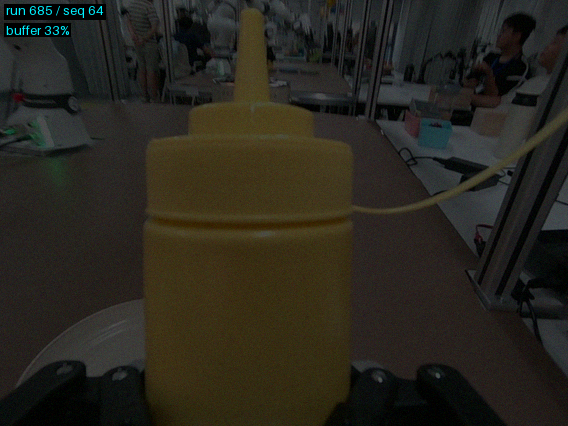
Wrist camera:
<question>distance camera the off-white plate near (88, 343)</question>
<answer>~14.5 inches.</answer>
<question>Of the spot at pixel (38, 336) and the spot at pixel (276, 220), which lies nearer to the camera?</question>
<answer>The spot at pixel (276, 220).</answer>
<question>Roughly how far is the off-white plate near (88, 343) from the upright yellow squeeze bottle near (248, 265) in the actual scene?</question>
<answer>~14.9 inches.</answer>
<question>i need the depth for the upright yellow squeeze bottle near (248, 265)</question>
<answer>~3.1 inches.</answer>
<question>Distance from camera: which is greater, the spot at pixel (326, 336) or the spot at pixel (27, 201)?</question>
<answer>The spot at pixel (27, 201).</answer>
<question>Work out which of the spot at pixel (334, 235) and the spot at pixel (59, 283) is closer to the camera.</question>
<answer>The spot at pixel (334, 235).</answer>
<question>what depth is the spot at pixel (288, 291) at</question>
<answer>~3.2 inches.</answer>
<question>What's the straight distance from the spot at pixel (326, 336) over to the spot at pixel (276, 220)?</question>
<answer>~1.4 inches.</answer>
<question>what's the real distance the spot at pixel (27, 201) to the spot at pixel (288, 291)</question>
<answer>~30.9 inches.</answer>
